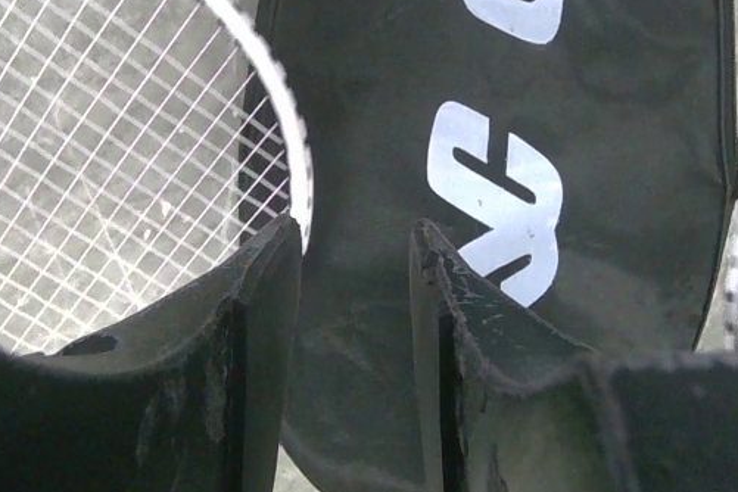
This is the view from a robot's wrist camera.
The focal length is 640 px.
Question: After mirroring the image left-to-right, is the black cover seen at <570, 105> on the left or right side?
Answer: left

Question: As the wrist camera sees it, which direction, left or right, brings the gripper toward contact with the white-framed racket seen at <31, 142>?
Answer: left

Question: If the image is split into two equal columns numbered 0 and 1 from the right, which holds the black cover seen at <570, 105>, column 0 or column 1?
Answer: column 0

Question: The white-framed racket would end up on which side, left or right, if the picture were turned through 180°?
Answer: right

